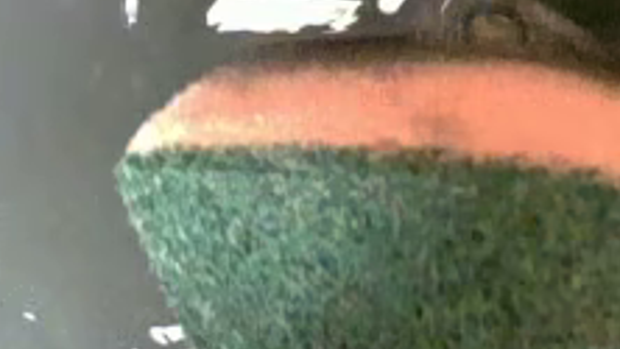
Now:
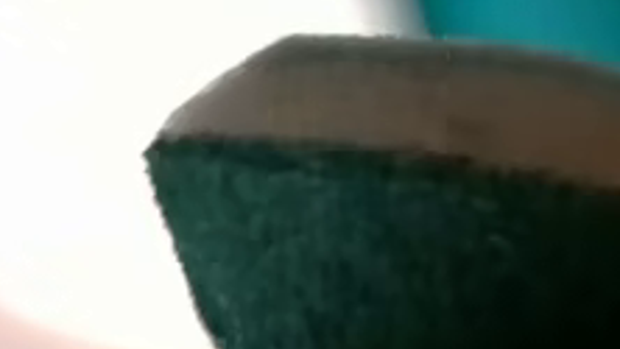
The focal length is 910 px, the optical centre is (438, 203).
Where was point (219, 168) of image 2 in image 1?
on the gripper
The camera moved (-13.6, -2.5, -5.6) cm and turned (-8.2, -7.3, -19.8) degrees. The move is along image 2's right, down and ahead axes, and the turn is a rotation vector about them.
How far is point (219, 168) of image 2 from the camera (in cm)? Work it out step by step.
Match in image 1: it moves with the camera, so can't triangulate
Depth ~ 6.8 cm
